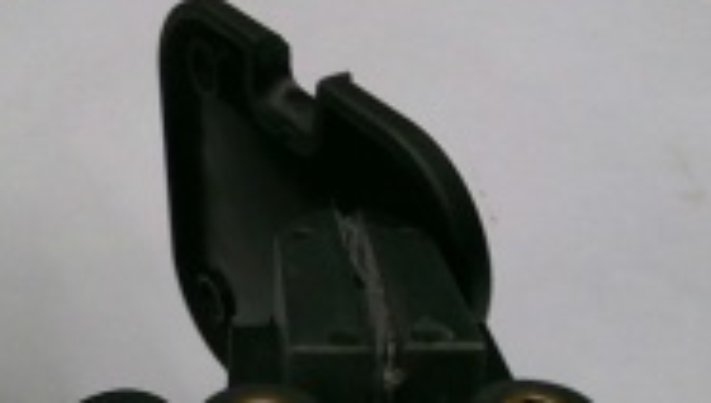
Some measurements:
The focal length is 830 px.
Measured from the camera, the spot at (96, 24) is 0.434 m away.
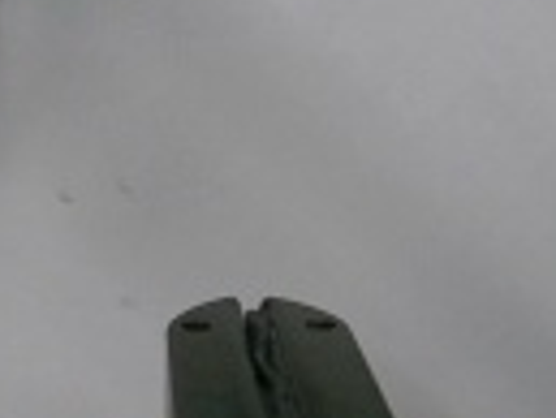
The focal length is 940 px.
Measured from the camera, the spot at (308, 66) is 0.171 m away.
